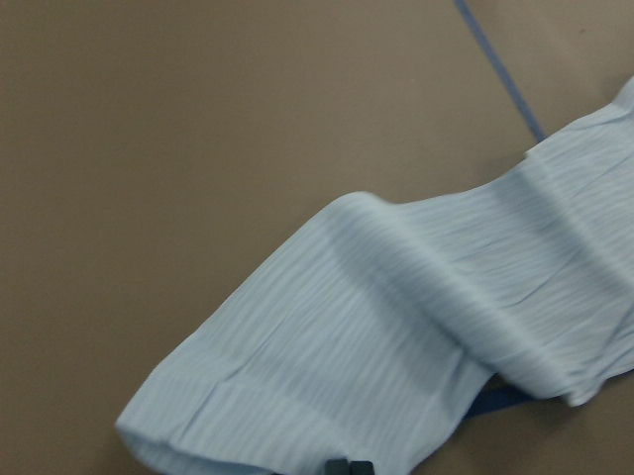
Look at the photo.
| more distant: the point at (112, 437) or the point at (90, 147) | The point at (90, 147) |
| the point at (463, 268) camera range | 9.6 inches |
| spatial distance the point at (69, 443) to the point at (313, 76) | 9.5 inches |
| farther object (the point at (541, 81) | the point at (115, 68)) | The point at (541, 81) |
